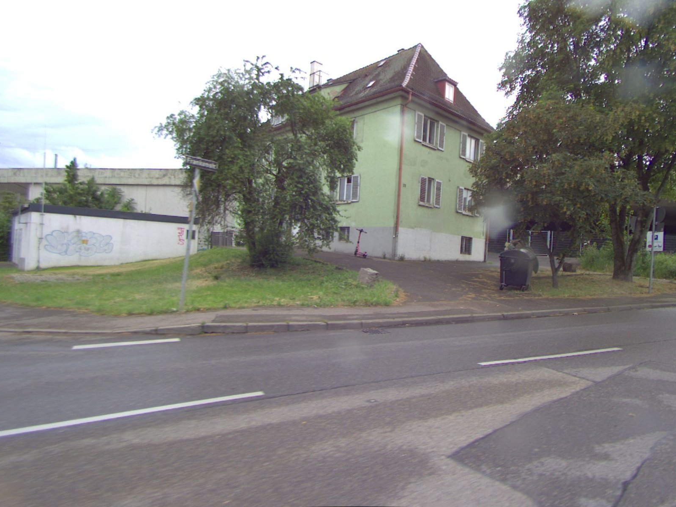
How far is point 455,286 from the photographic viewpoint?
45.4ft

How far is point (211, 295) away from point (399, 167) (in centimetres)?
1175

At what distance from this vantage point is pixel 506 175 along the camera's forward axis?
14.7 meters

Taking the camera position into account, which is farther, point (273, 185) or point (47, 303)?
point (273, 185)

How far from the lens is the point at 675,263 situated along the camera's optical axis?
23.3m

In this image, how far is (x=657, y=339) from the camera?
7.44 m

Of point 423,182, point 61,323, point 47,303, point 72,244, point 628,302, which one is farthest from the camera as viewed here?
point 72,244

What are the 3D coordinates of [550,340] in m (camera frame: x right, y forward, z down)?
(3.79, 7.22, 1.49)

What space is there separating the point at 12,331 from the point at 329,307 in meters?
5.84

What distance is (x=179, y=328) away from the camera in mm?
7651

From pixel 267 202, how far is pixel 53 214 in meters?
17.7

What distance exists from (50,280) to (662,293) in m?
21.3

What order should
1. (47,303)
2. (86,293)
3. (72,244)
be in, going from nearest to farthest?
(47,303) → (86,293) → (72,244)

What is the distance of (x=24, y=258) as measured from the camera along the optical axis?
958 inches

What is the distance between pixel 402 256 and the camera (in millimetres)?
19651

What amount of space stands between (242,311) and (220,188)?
5603mm

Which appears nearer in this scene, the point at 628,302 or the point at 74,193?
the point at 628,302

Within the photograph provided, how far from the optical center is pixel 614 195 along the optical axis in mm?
12002

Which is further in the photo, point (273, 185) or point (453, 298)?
point (273, 185)

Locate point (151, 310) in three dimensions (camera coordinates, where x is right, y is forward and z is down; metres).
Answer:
(-3.93, 9.00, 1.16)

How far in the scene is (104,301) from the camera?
9.72 meters

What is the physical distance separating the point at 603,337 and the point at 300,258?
11.2 m

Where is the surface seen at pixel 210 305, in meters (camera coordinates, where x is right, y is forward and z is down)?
(-2.81, 9.35, 1.10)
